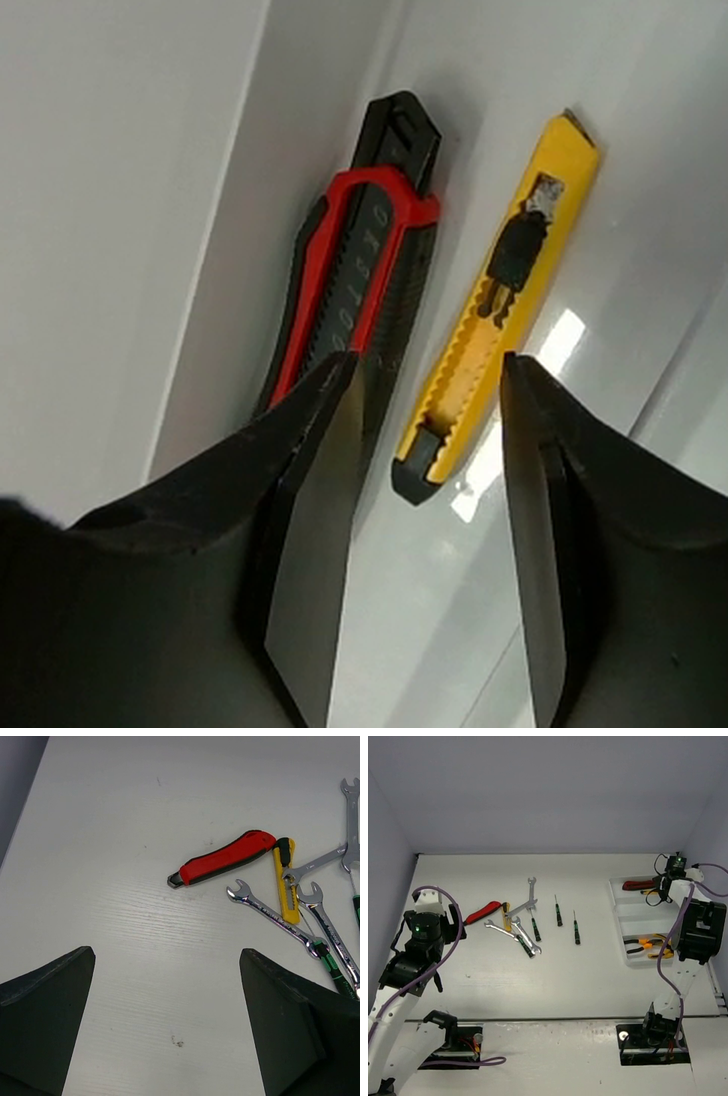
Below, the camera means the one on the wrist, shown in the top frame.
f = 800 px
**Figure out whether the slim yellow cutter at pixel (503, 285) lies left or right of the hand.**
right

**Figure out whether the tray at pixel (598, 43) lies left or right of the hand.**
right

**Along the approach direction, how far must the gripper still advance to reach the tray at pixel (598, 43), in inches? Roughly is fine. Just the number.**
2

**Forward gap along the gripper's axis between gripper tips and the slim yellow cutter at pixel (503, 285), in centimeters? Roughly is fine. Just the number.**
3

